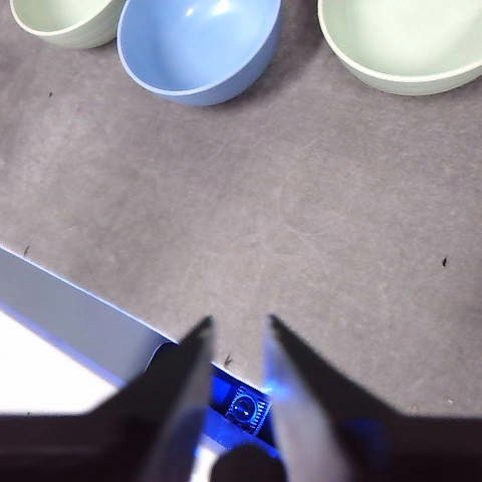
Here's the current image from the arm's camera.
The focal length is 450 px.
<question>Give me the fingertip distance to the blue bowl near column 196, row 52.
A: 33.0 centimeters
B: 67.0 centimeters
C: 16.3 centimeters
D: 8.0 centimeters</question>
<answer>A</answer>
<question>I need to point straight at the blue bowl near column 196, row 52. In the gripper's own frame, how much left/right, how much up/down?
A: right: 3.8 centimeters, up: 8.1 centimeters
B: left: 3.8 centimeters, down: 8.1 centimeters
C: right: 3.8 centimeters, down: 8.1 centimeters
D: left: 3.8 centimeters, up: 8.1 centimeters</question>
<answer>D</answer>
